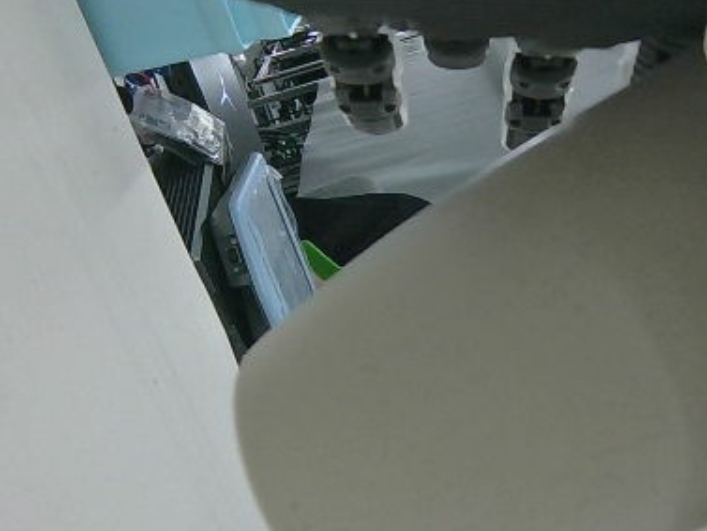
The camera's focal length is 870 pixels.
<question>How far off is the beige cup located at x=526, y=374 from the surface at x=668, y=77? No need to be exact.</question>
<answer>4 cm</answer>
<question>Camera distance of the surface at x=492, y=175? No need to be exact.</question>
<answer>12 cm</answer>
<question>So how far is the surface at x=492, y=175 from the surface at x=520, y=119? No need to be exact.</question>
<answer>8 cm</answer>
